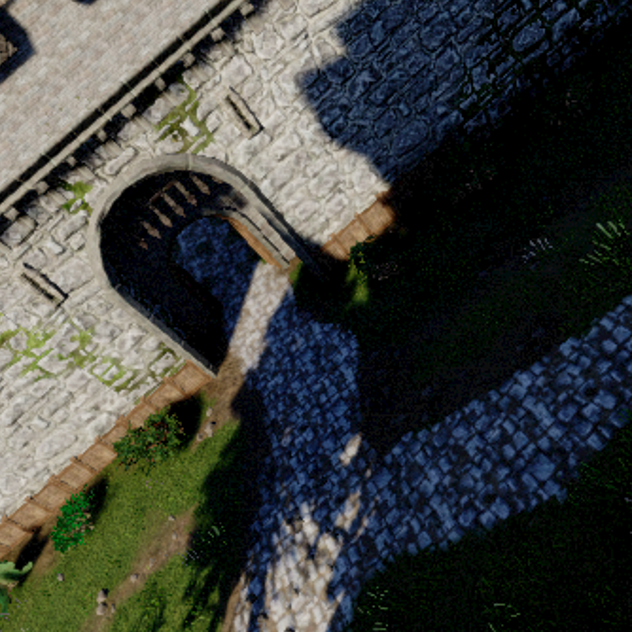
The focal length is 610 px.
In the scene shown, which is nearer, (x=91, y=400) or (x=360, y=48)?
(x=360, y=48)

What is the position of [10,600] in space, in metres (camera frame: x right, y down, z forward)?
(-9.36, 8.80, 19.37)

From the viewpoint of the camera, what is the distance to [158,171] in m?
17.0

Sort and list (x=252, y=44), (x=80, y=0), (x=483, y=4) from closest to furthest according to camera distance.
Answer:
(x=80, y=0) < (x=252, y=44) < (x=483, y=4)

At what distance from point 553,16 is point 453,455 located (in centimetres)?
1472

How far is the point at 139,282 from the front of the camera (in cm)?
2119

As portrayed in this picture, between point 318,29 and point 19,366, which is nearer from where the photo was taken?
point 318,29

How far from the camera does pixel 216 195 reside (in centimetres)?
2064

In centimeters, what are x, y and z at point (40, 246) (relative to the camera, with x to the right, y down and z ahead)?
(-746, -188, 1713)

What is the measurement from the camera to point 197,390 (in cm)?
2076

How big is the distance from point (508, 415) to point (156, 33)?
12.3m

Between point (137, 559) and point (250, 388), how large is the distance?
567cm

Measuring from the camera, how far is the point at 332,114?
710 inches

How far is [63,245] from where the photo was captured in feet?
56.7

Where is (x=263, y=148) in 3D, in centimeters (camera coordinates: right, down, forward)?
(-147, -487, 1782)

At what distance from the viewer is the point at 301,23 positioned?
16611 millimetres

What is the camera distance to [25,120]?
49.7 feet

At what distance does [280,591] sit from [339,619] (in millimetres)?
1811

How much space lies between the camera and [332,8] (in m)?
16.7

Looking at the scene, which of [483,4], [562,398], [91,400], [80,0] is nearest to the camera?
[562,398]

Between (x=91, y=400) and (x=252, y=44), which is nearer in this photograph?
(x=252, y=44)

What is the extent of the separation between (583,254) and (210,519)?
37.0 feet

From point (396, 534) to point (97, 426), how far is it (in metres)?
11.7
